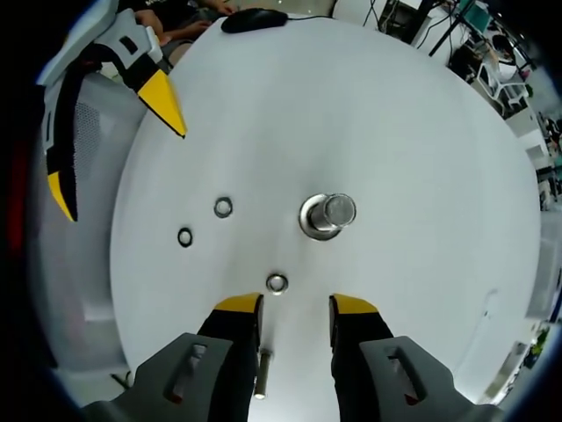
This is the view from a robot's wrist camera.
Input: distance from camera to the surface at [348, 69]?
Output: 17.2 centimetres
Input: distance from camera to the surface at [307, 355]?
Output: 14.4 centimetres
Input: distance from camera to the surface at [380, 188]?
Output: 15.8 centimetres
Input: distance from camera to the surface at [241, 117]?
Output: 16.6 centimetres
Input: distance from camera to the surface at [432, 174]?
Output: 15.9 centimetres
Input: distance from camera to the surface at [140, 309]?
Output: 14.9 centimetres
